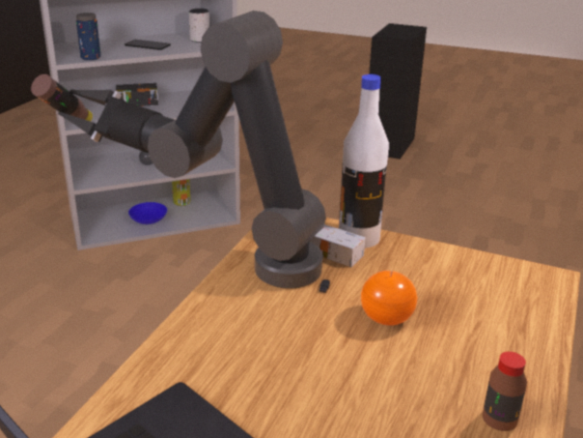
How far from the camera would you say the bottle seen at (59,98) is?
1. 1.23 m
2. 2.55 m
1
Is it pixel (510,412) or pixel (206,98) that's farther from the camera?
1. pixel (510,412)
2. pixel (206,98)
2
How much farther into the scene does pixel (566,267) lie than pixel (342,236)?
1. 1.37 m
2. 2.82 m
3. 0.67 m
1
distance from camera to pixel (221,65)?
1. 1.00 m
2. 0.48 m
1
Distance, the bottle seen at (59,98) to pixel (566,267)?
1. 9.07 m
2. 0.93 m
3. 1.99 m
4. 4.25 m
3
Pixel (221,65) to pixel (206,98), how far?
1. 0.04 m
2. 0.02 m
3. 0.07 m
3
